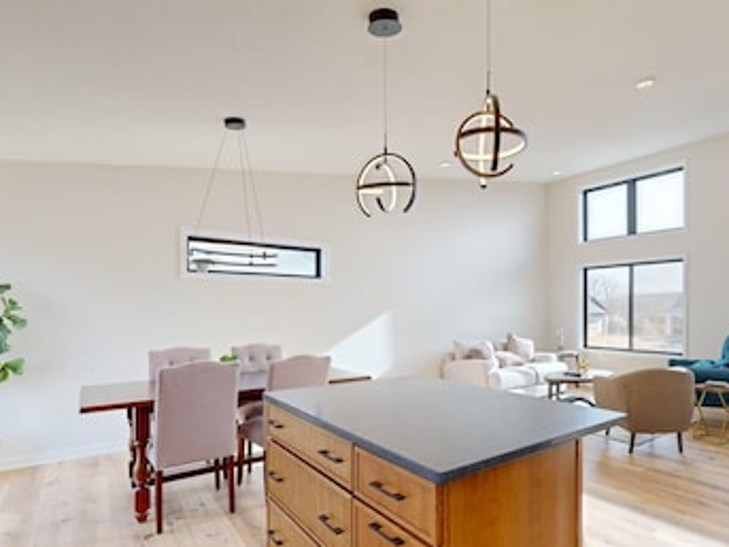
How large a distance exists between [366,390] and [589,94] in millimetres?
3426

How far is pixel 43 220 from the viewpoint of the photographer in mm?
5389

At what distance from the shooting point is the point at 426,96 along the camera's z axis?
14.0ft

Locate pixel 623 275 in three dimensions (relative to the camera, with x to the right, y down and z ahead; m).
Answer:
(3.92, 0.03, 7.43)

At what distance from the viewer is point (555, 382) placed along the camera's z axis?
19.0 feet

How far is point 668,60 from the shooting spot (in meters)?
3.82

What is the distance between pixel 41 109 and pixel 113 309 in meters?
1.99

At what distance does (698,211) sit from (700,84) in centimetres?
256

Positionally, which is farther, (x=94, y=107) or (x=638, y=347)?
(x=638, y=347)

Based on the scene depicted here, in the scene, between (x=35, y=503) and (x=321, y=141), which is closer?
(x=35, y=503)

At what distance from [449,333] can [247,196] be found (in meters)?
3.28

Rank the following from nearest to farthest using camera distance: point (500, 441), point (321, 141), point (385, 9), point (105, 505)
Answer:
1. point (500, 441)
2. point (385, 9)
3. point (105, 505)
4. point (321, 141)

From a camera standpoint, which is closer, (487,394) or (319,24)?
(487,394)

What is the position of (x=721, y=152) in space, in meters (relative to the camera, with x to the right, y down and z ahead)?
(4.45, -1.51, 6.05)

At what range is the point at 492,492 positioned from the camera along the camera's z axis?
1406mm

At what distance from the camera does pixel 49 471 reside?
4.86 meters

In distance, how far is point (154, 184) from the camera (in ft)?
19.1

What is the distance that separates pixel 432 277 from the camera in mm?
7471

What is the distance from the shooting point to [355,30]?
3.27m

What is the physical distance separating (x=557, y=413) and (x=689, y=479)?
2.60 m

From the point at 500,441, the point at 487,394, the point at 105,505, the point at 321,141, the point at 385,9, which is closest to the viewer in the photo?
the point at 500,441

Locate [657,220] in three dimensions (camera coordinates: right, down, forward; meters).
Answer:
(4.16, -0.75, 6.96)

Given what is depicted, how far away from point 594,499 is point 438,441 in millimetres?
2437
